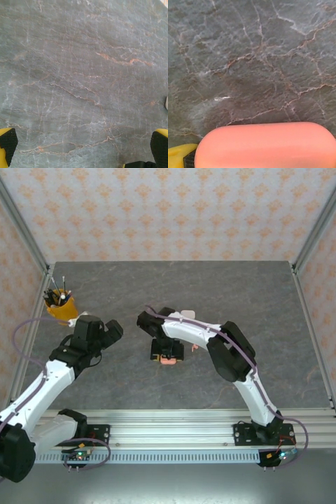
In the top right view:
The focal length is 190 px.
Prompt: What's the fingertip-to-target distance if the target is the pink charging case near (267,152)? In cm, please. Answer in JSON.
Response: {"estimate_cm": 2.2}

